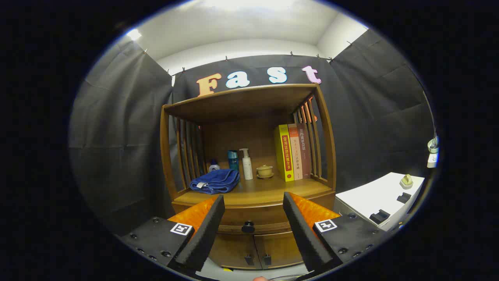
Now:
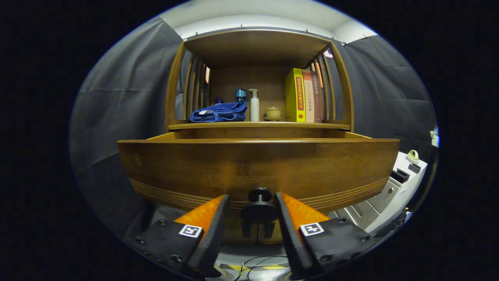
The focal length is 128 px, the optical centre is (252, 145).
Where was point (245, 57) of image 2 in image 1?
[230, 115]
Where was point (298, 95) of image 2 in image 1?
[285, 156]
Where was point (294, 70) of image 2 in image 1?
[280, 127]
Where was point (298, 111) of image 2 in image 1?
[287, 172]
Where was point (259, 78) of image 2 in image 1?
[248, 133]
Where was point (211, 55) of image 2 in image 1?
[197, 116]
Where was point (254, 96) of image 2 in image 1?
[245, 156]
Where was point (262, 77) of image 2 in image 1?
[251, 132]
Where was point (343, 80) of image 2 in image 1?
[328, 143]
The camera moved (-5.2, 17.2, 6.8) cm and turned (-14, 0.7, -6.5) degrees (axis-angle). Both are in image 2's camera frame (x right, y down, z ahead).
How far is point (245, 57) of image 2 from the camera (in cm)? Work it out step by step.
Same point in image 1: (230, 115)
Lens distortion: too large to triangulate
Depth ≈ 48.7 cm
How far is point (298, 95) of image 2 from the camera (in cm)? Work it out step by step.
Same point in image 1: (285, 156)
Lens distortion: too large to triangulate
Depth ≈ 46.4 cm
